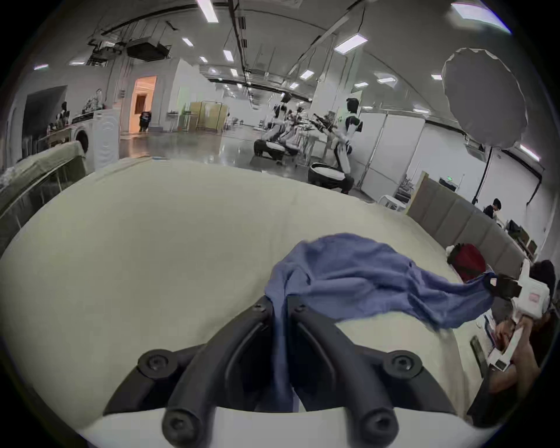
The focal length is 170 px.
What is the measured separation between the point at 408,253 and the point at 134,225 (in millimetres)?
869

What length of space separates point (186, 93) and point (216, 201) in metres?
7.63

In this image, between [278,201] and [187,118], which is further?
[187,118]

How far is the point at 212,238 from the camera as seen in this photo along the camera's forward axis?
329 millimetres

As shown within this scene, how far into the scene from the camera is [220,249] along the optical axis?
30.9 cm

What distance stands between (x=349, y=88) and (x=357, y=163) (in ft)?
11.33

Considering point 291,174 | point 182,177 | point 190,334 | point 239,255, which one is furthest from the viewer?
point 291,174

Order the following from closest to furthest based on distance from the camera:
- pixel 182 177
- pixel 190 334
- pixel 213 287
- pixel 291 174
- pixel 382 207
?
pixel 190 334
pixel 213 287
pixel 182 177
pixel 382 207
pixel 291 174

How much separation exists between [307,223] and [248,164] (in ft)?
8.93

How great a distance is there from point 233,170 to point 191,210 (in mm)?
436

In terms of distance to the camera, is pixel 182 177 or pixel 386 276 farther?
pixel 182 177

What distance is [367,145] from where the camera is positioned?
302.0cm

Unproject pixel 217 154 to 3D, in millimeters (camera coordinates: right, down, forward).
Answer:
(-1341, -1506, 3182)

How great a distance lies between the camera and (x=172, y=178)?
1.736 ft

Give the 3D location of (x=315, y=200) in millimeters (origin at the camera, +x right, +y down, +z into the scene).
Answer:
(150, -104, 696)

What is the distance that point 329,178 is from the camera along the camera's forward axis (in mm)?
2293

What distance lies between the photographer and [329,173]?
7.603 feet

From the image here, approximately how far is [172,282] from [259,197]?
16.10 inches

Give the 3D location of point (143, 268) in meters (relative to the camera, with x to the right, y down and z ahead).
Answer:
(-0.231, 0.075, 0.212)

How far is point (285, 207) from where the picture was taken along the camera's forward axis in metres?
0.55

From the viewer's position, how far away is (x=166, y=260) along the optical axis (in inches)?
9.68

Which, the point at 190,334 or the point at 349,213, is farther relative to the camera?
the point at 349,213

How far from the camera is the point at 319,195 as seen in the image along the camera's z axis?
0.77 m
